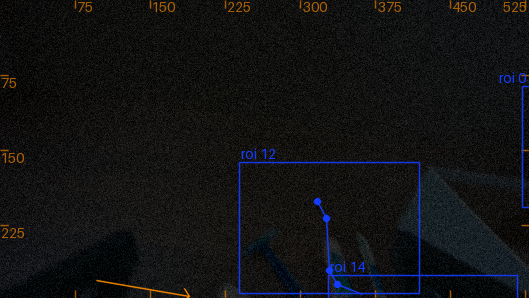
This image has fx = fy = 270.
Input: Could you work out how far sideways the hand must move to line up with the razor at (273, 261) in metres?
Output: 0.01m to the right.
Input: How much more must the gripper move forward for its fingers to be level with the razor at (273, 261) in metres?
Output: The razor at (273, 261) is 0.14m ahead.
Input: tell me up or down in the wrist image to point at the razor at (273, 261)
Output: Needs to go down.
